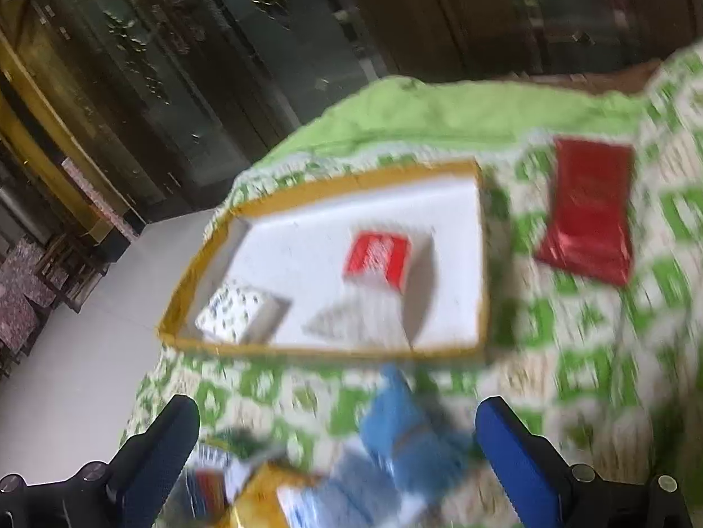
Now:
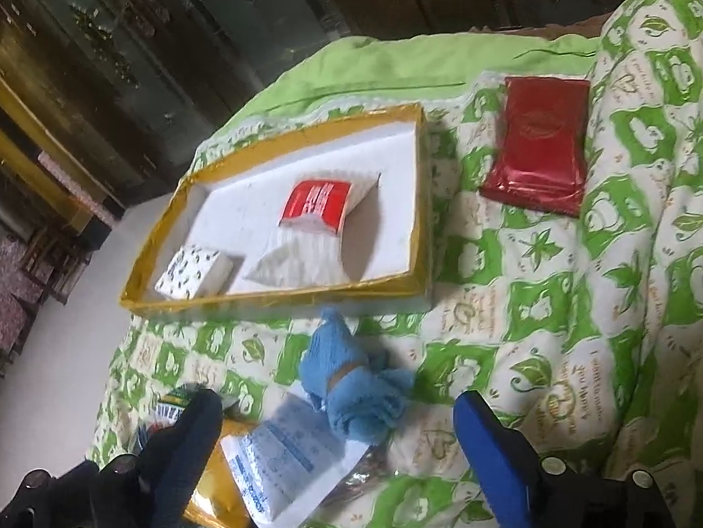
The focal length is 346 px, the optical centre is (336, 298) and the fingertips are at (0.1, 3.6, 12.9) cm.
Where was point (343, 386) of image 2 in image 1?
[409, 447]
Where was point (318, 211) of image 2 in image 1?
[381, 269]
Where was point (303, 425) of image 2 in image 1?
[364, 481]
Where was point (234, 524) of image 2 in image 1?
out of view
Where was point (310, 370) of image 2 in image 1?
[373, 429]
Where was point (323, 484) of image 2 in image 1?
out of view
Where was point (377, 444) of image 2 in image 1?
[434, 499]
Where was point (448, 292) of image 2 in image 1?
[502, 354]
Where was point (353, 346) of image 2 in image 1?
[416, 408]
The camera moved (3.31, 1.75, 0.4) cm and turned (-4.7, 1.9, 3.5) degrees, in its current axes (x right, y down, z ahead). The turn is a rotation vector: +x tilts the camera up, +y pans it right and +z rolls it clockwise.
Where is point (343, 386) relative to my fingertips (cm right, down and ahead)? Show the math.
In image 1: (409, 447)
Lens distortion: too large to triangulate
Depth ≈ 16.3 cm
Right of the camera = (x − centre x) × depth / focal length = (343 − 336) × 16.3 / 346 = 0.3 cm
Down from the camera = (y − centre y) × depth / focal length = (386 − 298) × 16.3 / 346 = 4.1 cm
Offset = (right, down, depth) − fingertips = (0.3, 4.1, 16.3) − (0.1, 3.6, 12.9) = (0.2, 0.5, 3.4) cm
Between the fingers? no
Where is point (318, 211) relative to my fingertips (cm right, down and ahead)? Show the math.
In image 1: (381, 269)
Lens distortion: small
Corrected for the turn = (381, 269) rotated by (4.7, -1.9, -3.5) degrees = (367, 238)
Parallax in x = 367 − 318 = 49 px
Pixels from centre = 367 − 336 = 31 px
Depth = (focal length × move right − pixels from centre × move ahead) / parallax = (346 × 3.31 − 31 × 0.4) / 49 = (1145.26 − 12.4) / 49 = 1132.86 / 49 = 23.1 cm
Right of the camera = (x − centre x) × depth / focal length = (318 − 336) × 23.1 / 346 = -1.2 cm
Down from the camera = (y − centre y) × depth / focal length = (211 − 298) × 23.1 / 346 = -5.8 cm
Offset = (right, down, depth) − fingertips = (-1.2, -5.8, 23.1) − (0.1, 3.6, 12.9) = (-1.3, -9.4, 10.2) cm
Between the fingers? no
